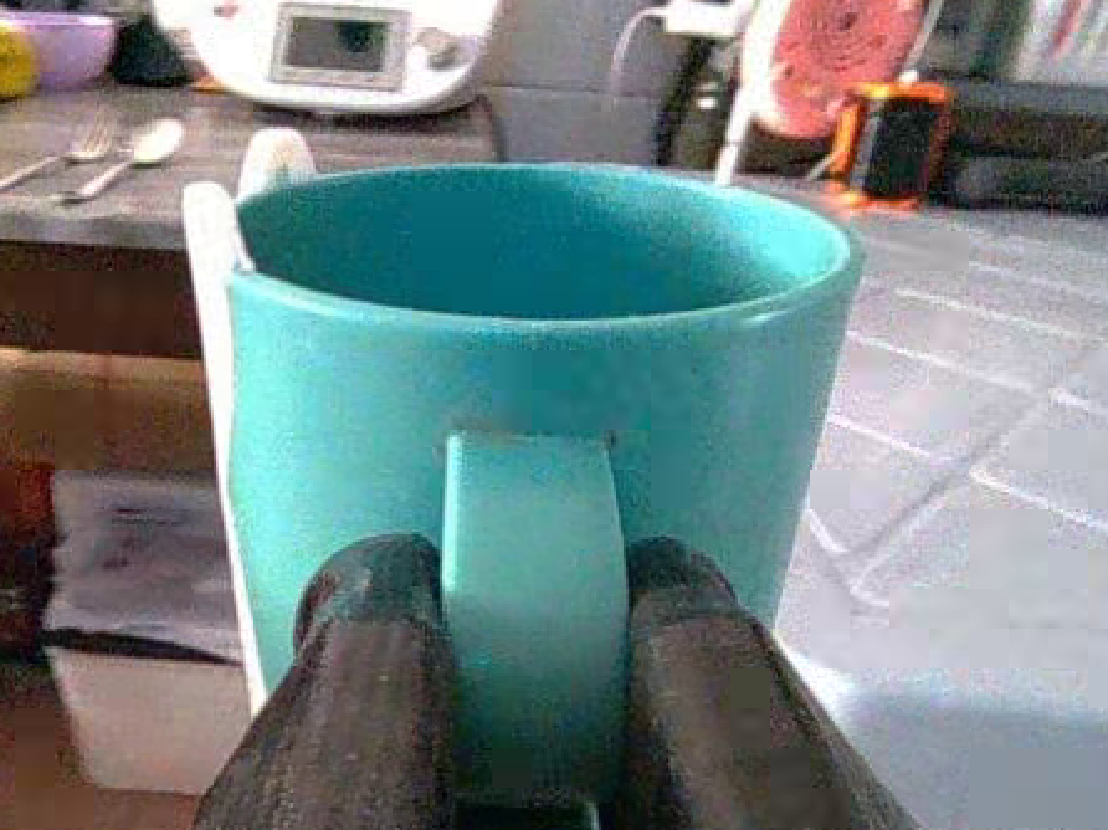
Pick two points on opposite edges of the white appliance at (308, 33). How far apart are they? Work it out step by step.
Actual size ≈ 27.5 cm
Edges: (190, 33), (493, 33)
Size in pixels = 493 − 190 = 303 px
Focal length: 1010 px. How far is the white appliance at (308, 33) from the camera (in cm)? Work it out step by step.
Distance from the camera = focal length × actual size / size in pixels = 1010 × 27.5 / 303 = 91.7 cm
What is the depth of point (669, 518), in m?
0.104
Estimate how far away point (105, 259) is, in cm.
60.1
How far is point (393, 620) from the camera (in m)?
0.079
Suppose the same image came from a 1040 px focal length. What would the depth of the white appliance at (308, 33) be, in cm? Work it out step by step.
Distance from the camera = focal length × actual size / size in pixels = 1040 × 27.5 / 303 = 94.4 cm
